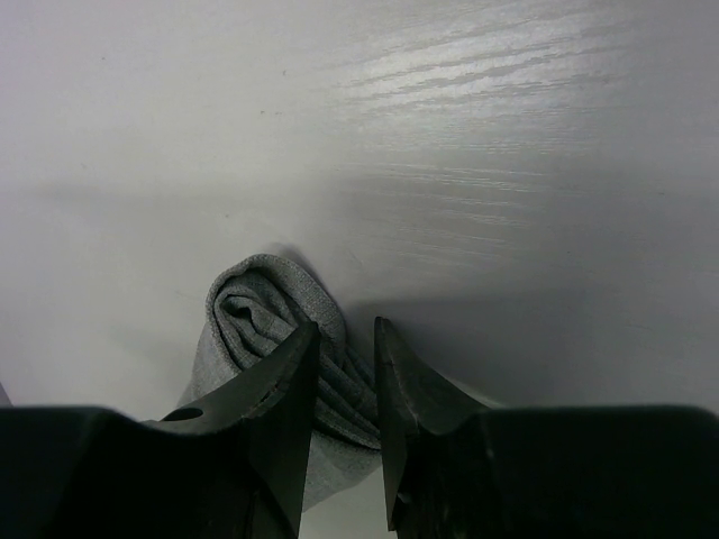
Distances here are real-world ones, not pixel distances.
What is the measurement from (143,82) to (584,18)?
15.4 cm

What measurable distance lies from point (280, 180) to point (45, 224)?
0.224 m

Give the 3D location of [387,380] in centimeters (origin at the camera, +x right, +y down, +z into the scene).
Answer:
(0.5, 2.3, 9.4)

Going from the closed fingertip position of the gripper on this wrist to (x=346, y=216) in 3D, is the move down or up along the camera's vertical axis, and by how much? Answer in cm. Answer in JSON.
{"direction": "up", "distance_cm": 3.7}

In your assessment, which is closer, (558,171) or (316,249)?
(558,171)

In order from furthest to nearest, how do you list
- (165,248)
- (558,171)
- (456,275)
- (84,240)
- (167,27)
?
(84,240) > (165,248) > (167,27) > (456,275) > (558,171)

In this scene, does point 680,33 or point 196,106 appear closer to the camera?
point 680,33

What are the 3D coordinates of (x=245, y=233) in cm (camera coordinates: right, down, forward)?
(-4.4, -1.5, 16.9)

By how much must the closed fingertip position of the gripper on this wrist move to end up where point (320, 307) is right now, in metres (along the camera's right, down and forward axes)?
(-0.009, -0.008, 0.003)

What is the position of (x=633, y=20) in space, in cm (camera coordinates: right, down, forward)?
(5.0, -4.6, 8.0)

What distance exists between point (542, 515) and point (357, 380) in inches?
4.87

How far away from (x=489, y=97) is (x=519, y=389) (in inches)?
3.11

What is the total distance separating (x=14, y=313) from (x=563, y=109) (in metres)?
0.502

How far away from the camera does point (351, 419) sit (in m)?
0.139

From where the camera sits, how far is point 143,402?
31.1 cm

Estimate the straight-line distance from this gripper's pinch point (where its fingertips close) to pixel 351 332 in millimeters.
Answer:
8

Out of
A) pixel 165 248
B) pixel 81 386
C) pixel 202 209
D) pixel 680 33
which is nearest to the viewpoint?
pixel 680 33

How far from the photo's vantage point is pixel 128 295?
0.829ft

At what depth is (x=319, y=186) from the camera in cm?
13.9

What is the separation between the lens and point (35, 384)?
1.613 ft

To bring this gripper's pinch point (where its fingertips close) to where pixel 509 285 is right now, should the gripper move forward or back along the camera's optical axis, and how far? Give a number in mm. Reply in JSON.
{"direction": "back", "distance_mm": 34}

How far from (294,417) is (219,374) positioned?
0.056 metres

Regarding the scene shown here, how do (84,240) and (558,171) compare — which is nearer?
(558,171)

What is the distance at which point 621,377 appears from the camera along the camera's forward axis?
10.7 centimetres

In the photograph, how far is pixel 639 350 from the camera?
0.102 m

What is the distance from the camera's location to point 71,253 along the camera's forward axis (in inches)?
10.90

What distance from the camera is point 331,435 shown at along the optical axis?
138 mm
